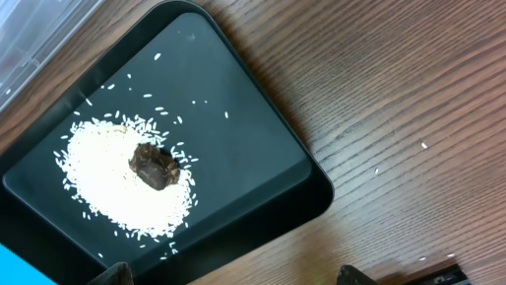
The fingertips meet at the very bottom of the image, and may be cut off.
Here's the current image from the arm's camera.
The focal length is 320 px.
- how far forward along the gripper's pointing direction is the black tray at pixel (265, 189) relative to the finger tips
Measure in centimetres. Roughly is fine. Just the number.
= 18
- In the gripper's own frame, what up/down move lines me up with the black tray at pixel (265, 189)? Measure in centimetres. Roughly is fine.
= down: 7
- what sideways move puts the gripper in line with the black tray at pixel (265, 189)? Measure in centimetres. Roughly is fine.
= right: 3
